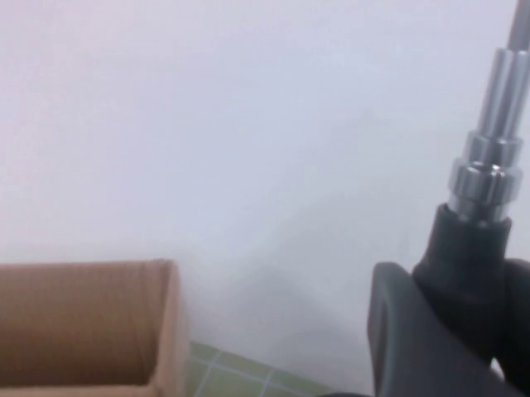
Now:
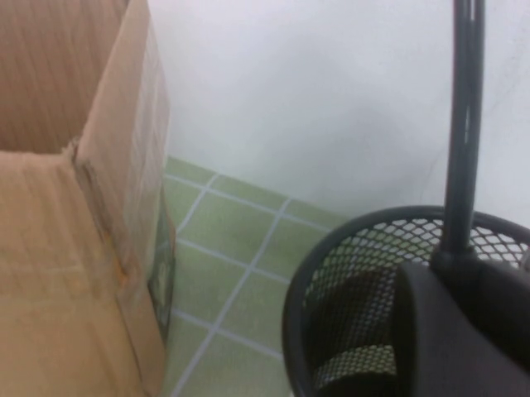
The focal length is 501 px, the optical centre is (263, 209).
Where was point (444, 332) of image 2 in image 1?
on the gripper
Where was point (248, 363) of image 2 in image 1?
out of view
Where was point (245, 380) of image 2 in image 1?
out of view
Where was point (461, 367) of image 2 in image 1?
on the gripper
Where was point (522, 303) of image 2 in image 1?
on the gripper
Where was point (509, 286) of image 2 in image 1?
on the gripper
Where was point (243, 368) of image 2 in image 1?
out of view
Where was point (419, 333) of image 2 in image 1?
on the gripper
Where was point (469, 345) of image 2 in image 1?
on the gripper
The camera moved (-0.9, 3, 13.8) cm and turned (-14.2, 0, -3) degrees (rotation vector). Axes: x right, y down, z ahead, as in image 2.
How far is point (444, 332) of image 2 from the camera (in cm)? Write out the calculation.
Same point in image 1: it moves with the camera, so can't triangulate
Depth: about 8.4 cm
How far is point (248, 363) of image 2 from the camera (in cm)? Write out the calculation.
Same point in image 1: out of view, so can't triangulate
Depth: about 25.0 cm
